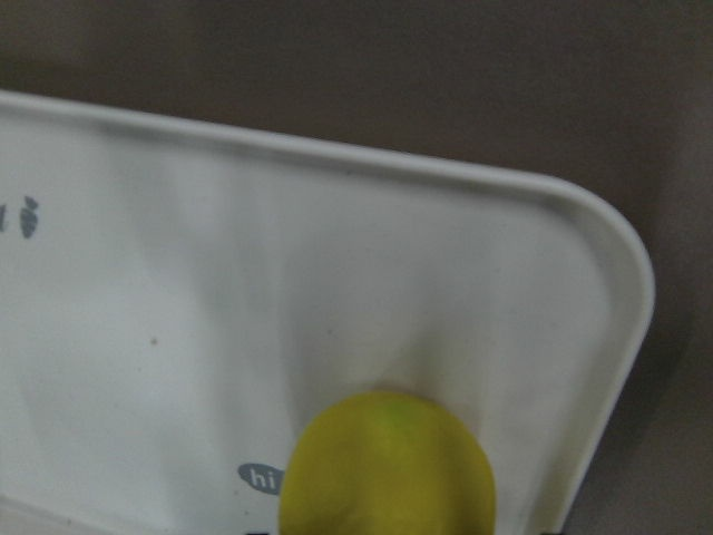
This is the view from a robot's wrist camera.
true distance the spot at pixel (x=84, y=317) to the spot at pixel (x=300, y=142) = 12 cm
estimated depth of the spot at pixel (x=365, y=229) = 15 cm
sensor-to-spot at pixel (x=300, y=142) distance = 14 cm
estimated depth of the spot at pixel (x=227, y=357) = 19 cm
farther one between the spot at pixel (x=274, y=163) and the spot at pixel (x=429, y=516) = The spot at pixel (x=274, y=163)
